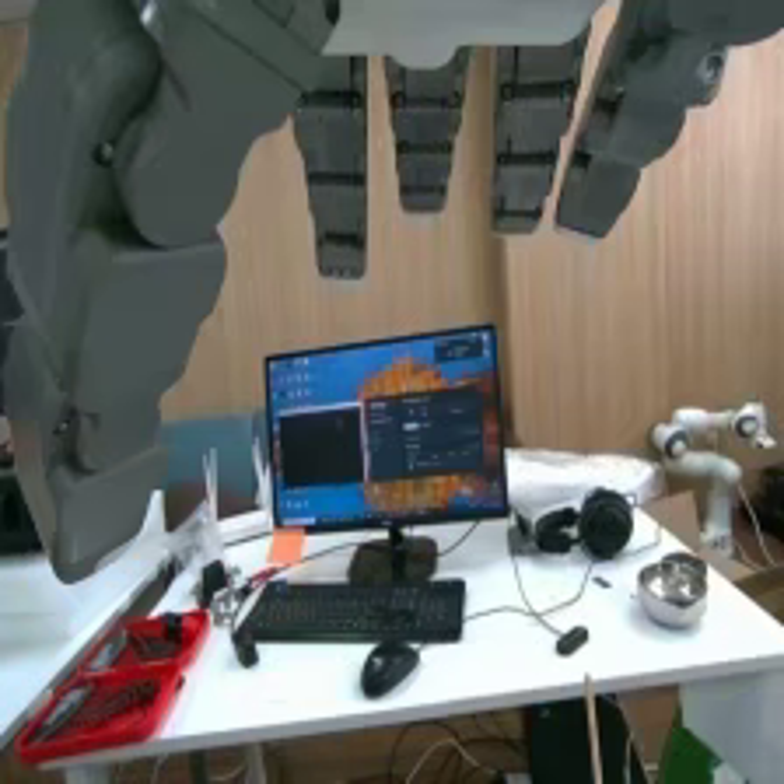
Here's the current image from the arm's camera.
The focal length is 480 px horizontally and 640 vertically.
[INFO] the keyboard or the bowl seen at (x=673, y=593) in front: bowl
[INFO] sensor-to-monitor distance (metres): 1.10
[INFO] range the bowl seen at (x=673, y=593) to the monitor seen at (x=397, y=435) (metres): 0.58
[INFO] the monitor len (metres): 0.54
